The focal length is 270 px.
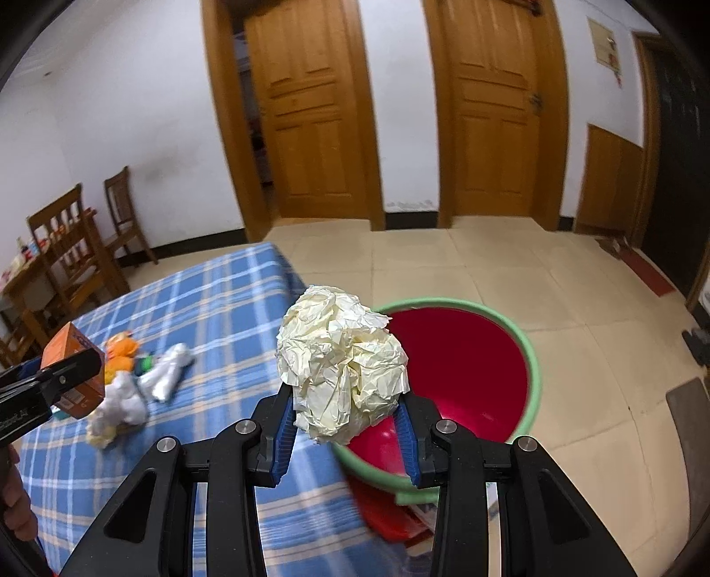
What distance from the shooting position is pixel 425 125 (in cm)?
128.9

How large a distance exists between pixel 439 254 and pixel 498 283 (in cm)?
37.8

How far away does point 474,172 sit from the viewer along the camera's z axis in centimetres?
161.9

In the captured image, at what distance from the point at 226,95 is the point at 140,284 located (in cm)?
152.2

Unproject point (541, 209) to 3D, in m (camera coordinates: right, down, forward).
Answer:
(1.447, -0.710, 1.602)

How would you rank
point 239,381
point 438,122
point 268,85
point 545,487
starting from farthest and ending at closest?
point 268,85 > point 438,122 > point 239,381 > point 545,487

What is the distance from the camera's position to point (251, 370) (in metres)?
0.254

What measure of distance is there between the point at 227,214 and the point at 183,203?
0.397 m

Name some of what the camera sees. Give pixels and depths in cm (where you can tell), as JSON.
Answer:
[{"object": "white wad", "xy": [126, 399], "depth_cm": 19.8}, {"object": "clear plastic bag", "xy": [168, 375]}, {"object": "crumpled cream-white paper ball", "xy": [341, 362], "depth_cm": 9.2}]

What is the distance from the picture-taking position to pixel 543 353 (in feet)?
2.738

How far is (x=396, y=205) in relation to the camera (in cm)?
163.6

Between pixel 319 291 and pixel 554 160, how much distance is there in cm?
210.4

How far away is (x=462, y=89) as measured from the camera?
1.242 metres

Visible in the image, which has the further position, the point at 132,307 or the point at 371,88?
the point at 371,88

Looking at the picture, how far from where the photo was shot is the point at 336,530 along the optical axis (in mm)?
133

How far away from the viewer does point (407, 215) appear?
166.6 centimetres

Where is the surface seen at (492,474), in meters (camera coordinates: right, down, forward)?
(0.042, 0.049, 0.061)

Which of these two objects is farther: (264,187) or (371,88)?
(264,187)
